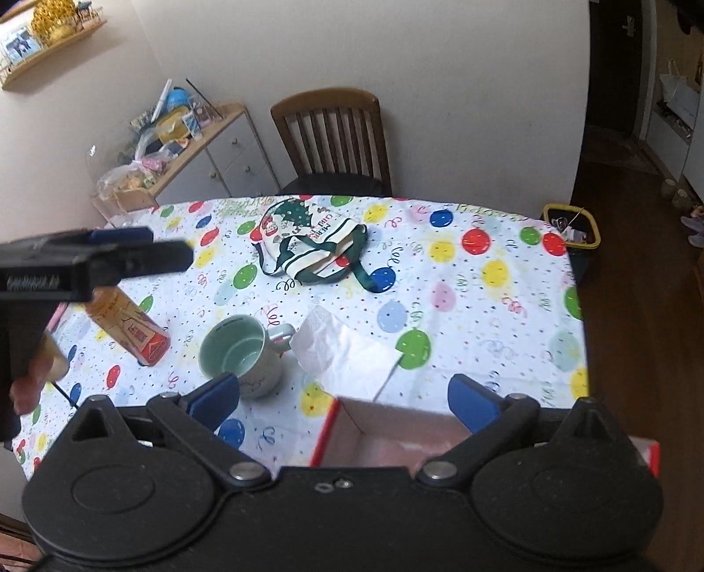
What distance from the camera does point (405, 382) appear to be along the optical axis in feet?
1.173

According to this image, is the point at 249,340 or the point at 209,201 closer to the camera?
the point at 249,340

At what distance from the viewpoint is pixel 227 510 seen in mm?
45

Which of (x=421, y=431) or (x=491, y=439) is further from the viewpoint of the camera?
(x=421, y=431)

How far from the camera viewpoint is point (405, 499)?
49mm

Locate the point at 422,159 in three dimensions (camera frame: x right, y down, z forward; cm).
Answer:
(29.7, -54.4, 115.7)

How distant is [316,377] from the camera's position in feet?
1.229

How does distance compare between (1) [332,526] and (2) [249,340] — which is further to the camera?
(2) [249,340]

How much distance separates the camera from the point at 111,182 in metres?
0.738

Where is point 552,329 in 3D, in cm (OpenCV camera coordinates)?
(25.6, 3.6, 34.5)

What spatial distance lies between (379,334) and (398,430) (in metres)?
0.147

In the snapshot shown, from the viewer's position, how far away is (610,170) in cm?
154.3

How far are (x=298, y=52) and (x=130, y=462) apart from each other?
4.101 ft

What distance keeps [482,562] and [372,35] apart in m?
1.182

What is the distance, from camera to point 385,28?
2.530 ft

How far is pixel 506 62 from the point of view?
2.433 ft

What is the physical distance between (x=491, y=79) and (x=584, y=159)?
146.1 centimetres

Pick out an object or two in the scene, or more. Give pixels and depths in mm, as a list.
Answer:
- pale green mug (240, 352): 406 mm
- wooden chair (335, 137): 1162 mm
- Christmas-print fabric tote bag (313, 246): 491 mm
- tipped orange drink carton (132, 328): 409 mm
- open red-edged box (352, 430): 298 mm
